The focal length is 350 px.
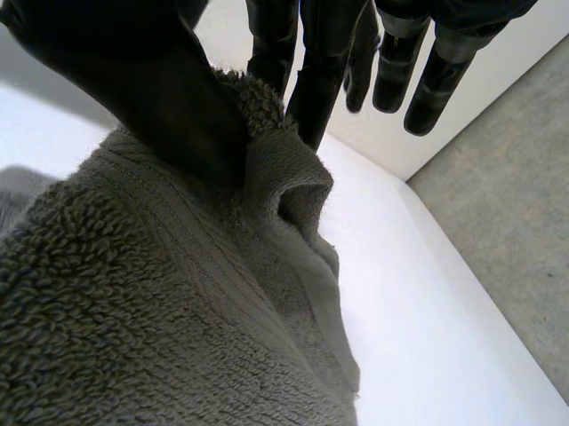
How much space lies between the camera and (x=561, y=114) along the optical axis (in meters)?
0.574

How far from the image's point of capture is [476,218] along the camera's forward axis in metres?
0.654

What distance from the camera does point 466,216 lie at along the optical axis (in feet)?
2.207

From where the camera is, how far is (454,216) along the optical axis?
0.696 meters

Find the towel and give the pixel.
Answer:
(161, 337)
